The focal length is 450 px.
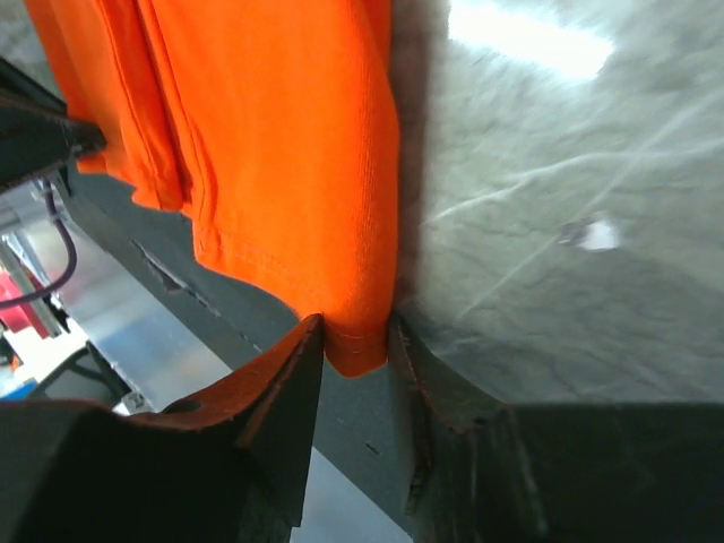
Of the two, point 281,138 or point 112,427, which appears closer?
point 112,427

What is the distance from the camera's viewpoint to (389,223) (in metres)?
0.118

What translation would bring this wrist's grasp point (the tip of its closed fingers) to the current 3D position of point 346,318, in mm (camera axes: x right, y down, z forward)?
(-2, -3, -13)

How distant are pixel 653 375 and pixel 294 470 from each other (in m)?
0.079

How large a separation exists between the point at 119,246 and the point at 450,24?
32.3 centimetres

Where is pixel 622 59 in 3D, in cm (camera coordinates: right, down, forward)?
(4.0, -3.3, 7.0)

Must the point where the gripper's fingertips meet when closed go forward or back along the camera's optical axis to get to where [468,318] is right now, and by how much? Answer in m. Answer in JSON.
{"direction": "back", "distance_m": 0.026}

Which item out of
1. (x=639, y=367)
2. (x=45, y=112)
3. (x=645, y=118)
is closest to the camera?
(x=645, y=118)

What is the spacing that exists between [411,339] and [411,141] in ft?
0.165

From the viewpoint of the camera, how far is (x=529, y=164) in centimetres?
8.9

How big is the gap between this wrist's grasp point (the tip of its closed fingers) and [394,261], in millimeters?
32

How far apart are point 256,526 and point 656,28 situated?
0.100 meters

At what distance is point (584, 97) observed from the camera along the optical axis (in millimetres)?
76

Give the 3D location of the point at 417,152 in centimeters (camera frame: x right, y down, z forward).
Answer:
(1.1, -2.8, 10.6)

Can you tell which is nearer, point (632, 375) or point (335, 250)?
point (632, 375)

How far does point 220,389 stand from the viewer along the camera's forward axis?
8.5 cm

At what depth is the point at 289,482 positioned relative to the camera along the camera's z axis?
8.9 centimetres

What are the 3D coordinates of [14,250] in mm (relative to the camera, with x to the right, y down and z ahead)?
(-866, -45, 1067)

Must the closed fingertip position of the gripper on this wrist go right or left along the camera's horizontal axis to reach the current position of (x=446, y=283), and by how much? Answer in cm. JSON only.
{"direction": "right", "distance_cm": 2.6}

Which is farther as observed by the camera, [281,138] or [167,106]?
[167,106]

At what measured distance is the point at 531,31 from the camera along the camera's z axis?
0.077m

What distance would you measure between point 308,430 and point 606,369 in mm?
73

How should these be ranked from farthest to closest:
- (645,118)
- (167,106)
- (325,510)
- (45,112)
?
(325,510), (45,112), (167,106), (645,118)

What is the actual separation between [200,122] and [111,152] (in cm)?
10.4

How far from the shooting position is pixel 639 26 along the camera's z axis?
66 mm

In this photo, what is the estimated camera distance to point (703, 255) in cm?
7.6

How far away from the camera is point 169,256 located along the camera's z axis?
26.7 cm
